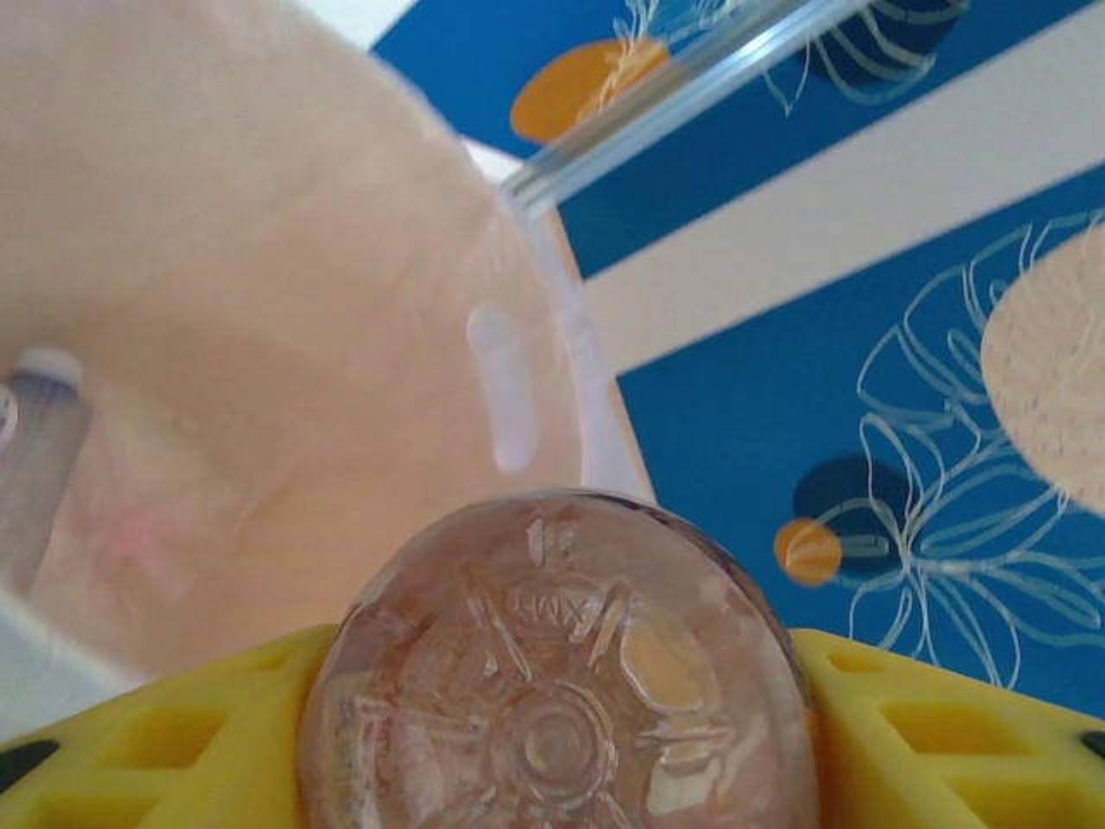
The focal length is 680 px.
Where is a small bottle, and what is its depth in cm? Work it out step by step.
Position in the image: (44, 413)
Edges: (45, 348), (45, 550)
Size in pixels = 550 - 348 = 202 px
Physical size ~ 11.5 cm
Depth = focal length * physical size / size in pixels = 680 * 11.5 / 202 = 38.7 cm
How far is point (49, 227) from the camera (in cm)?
30.6
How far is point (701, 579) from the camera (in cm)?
7.8
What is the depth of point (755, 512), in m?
0.658
